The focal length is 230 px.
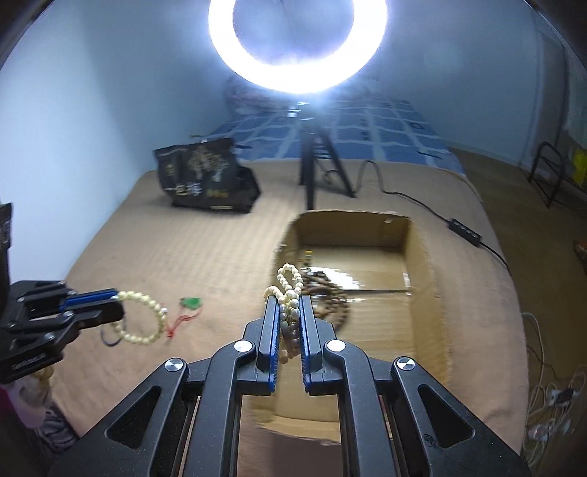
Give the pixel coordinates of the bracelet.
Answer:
[145,317]

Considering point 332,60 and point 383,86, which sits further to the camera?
point 383,86

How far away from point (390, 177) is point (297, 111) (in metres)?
0.262

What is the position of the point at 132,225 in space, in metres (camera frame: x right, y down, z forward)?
(-0.395, -0.046, 0.472)

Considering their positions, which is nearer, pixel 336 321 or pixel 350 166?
pixel 336 321

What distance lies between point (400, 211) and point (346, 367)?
1.222 feet

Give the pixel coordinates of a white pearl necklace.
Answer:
(288, 281)

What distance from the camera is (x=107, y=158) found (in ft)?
1.588

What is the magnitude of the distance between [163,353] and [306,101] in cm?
42.2

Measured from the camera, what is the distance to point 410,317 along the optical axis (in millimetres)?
237

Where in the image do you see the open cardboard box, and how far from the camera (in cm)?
(422,264), 23.5 cm

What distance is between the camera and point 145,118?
1.910 ft

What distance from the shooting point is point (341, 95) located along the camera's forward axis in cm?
87.2

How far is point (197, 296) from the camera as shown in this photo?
12.18 inches

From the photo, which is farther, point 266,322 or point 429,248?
point 429,248

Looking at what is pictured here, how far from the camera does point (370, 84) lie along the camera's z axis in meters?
0.792

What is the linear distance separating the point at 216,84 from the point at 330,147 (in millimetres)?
941

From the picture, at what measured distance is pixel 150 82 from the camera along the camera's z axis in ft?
1.763

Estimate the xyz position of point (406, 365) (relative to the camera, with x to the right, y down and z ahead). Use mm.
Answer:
(41, 42, 63)

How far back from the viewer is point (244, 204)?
1.355ft
